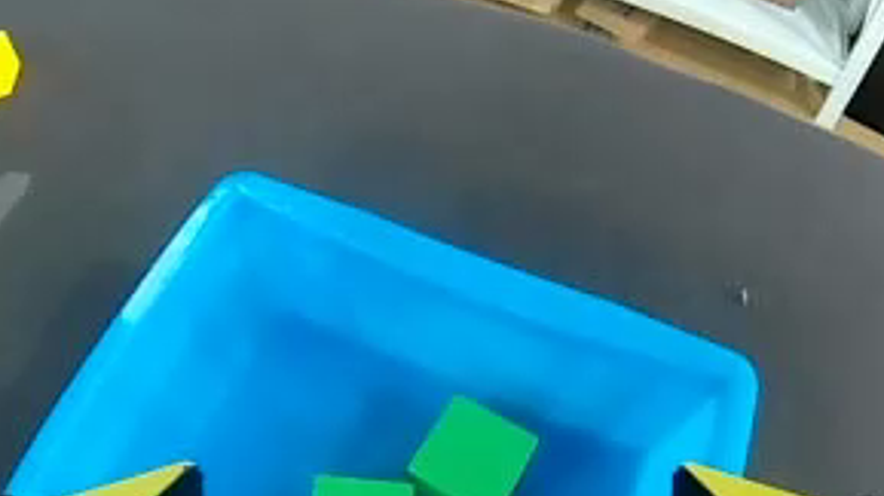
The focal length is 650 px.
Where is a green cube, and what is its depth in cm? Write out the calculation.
Location: (472, 460)
Opposite edges: (429, 436), (513, 486)
Size in pixels = √((513 − 429)² + (486 − 436)²) = 98 px
Physical size ≈ 2.9 cm
Distance from the camera = focal length × physical size / size in pixels = 650 × 2.9 / 98 = 19.2 cm
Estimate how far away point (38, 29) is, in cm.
35.0
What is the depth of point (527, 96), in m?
0.32
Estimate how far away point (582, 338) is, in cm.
17.5
